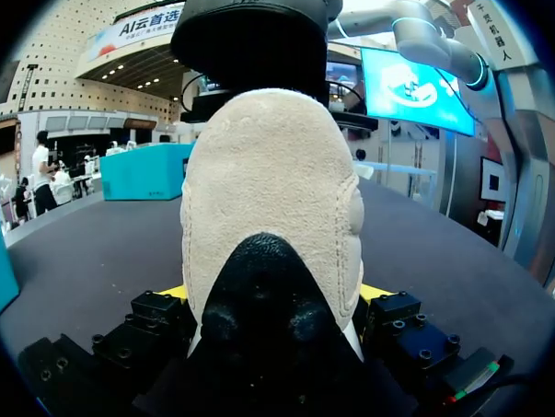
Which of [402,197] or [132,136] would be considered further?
[132,136]

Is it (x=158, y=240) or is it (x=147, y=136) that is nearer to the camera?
(x=158, y=240)

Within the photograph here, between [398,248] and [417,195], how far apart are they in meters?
3.007

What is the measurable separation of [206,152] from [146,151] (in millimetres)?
460

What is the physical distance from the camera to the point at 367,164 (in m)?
2.136

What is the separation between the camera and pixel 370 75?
1146 millimetres

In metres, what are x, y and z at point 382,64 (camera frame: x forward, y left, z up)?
(1.066, -0.836, 1.146)

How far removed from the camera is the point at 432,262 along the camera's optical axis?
161 millimetres

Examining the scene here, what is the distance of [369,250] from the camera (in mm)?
202

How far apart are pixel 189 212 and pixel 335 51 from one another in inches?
272.65

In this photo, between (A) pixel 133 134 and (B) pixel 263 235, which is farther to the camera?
(A) pixel 133 134

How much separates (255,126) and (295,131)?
14 millimetres

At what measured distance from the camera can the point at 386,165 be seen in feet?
6.902

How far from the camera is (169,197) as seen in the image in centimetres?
42.7

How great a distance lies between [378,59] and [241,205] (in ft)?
5.743

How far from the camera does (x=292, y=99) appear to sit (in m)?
0.065

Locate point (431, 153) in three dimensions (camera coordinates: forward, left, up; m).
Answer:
(2.500, -2.663, 0.962)

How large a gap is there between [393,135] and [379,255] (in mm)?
4634

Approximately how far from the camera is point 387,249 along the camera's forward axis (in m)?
0.201

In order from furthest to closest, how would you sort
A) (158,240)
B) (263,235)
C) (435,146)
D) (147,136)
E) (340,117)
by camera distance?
(147,136) → (435,146) → (158,240) → (340,117) → (263,235)

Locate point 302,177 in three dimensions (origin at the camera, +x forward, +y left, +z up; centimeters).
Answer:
(6.5, -0.8, 1.1)

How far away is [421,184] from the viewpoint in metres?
2.343

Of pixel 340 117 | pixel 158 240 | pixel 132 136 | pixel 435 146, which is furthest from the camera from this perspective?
pixel 132 136
